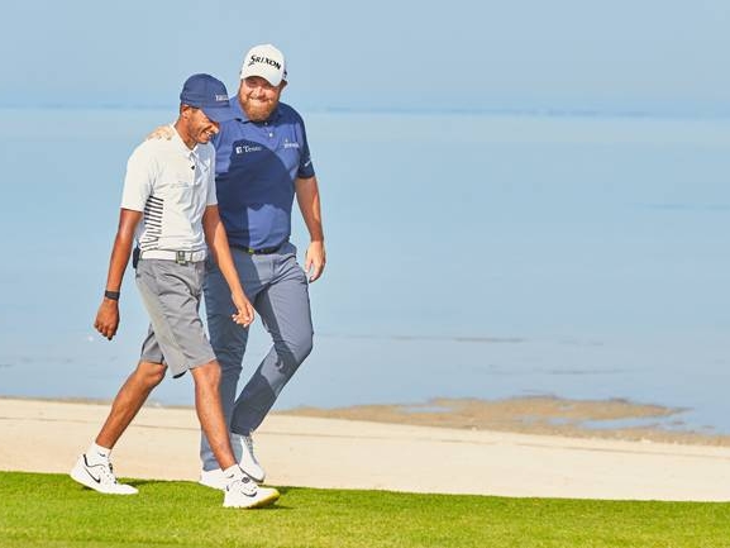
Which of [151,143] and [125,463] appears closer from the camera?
[151,143]

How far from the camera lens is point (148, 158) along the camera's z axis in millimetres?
16549

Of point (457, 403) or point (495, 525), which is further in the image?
point (457, 403)

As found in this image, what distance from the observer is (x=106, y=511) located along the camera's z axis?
53.6 feet

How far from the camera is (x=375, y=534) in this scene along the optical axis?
15.9 m

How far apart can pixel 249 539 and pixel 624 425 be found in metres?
17.3

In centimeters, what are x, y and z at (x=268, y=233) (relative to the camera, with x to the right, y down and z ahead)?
(-42, -18, 1817)

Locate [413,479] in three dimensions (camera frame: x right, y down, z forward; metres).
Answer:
(0.28, 1.18, 23.89)

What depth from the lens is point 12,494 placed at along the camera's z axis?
17.3 meters

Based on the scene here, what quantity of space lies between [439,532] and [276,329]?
8.06 ft

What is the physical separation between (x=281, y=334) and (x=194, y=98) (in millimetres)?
1944

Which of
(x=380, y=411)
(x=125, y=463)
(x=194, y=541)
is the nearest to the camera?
(x=194, y=541)

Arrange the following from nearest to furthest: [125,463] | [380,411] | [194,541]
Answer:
[194,541]
[125,463]
[380,411]

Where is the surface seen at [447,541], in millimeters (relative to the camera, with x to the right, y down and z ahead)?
(311, 1010, 15726)

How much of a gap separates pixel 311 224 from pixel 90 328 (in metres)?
24.5

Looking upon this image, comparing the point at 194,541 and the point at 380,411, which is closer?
the point at 194,541

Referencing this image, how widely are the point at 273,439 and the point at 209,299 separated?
8865mm

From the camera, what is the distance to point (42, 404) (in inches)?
1229

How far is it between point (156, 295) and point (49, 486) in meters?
1.31

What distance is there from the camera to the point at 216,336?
719 inches

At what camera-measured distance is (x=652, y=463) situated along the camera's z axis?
2568 cm

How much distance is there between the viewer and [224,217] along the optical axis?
18.2 meters

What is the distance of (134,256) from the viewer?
55.9ft
